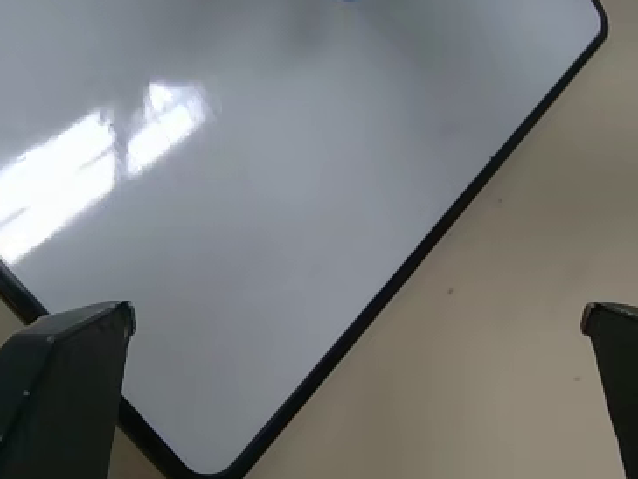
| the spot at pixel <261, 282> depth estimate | 193 millimeters |
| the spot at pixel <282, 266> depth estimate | 198 millimeters |
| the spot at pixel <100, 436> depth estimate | 87 millimeters |
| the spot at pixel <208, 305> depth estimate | 182 millimeters |
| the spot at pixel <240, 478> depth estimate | 174 millimeters |
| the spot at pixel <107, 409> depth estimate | 91 millimeters |
